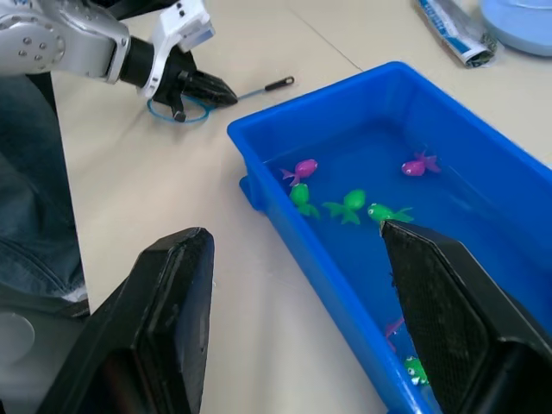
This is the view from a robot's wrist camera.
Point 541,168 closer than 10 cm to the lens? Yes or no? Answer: No
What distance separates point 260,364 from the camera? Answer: 25.3 cm
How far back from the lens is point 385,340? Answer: 18.3 cm
